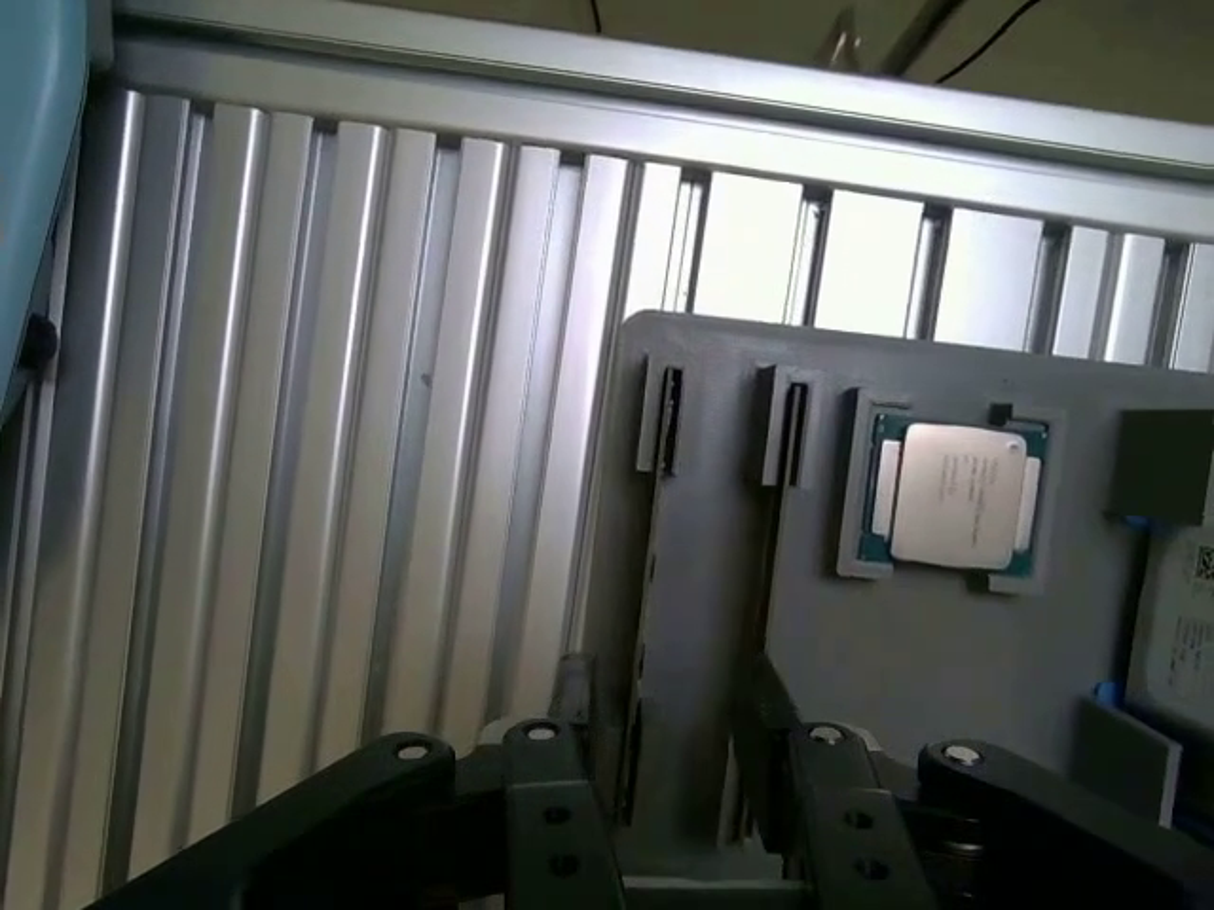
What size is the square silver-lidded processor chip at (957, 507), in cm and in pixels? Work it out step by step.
Actual span ≈ 4.2 cm
Edge pixels: (950, 565), (967, 427)
Span in the image = √((967 - 950)² + (565 - 427)²) = 139 px
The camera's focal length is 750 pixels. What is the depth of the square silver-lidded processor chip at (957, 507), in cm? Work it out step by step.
Depth = focal length × actual span / span in the image = 750 × 4.2 / 139 = 22.7 cm
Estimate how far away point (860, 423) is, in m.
0.23
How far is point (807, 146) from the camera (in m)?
0.24
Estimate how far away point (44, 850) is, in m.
0.25
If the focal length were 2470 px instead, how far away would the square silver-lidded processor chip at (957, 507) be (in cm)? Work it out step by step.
Depth = focal length × actual span / span in the image = 2470 × 4.2 / 139 = 74.6 cm
